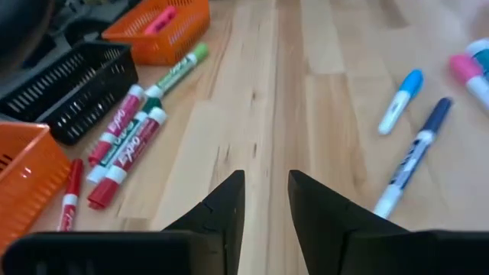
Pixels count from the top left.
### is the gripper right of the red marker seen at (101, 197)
yep

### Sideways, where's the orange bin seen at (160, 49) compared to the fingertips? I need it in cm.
I'd say 13.1cm left.

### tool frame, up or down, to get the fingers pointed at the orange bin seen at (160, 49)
The gripper should go up.

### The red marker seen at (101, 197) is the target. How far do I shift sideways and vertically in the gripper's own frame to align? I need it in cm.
Move 14.0cm left and 6.8cm down.

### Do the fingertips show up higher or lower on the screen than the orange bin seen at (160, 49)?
In the picture, the fingertips appear lower than the orange bin seen at (160, 49).

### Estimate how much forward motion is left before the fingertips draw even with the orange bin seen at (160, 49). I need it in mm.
Around 271mm forward.

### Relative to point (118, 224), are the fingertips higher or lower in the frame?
In the frame, the fingertips appear higher than point (118, 224).

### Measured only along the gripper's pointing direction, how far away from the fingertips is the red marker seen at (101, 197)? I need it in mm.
Around 92mm forward.

